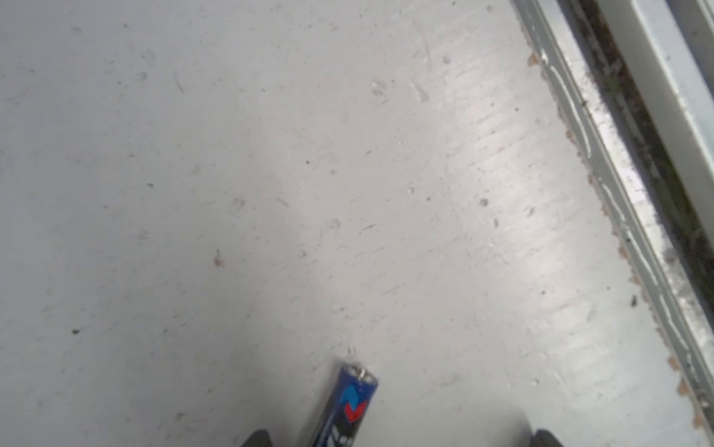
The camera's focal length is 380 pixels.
The point at (526,296) — depth (inches)? Reply in plain English.
Estimated at 3.8 inches.
3 inches: is the point at (331,344) farther than that from the camera?
Yes.
Could you estimate how far the point at (237,114) is from the camera (inches)? Reply in plain English.
4.3 inches or so.
Tell me the distance from the camera to the point at (85,206). Report lengths in inches. Reply in plain English.
It's 4.4 inches away.
How much distance separates the camera from the point at (377,222) (inches)? Reply in plain English.
It's 4.0 inches away.
what is distance between the point at (331,344) and the point at (205,120)
Report lengths in inches. Reply in plain English.
Estimated: 2.6 inches.
Find the real distance, not the image one, between the point at (255,90) and the point at (237,114). Report lengths in inches. Reply in plain English.
approx 0.3 inches
